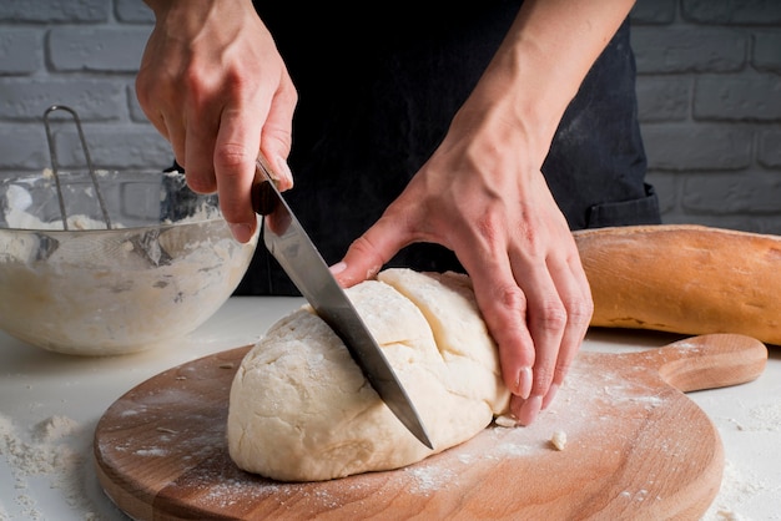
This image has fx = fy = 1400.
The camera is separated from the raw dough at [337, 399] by 82 centimetres.
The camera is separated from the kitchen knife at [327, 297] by 83 centimetres.
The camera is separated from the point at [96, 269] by 95 centimetres.
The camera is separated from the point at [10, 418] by 93 centimetres.
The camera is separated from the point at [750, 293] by 107 centimetres.
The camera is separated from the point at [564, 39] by 99 centimetres.
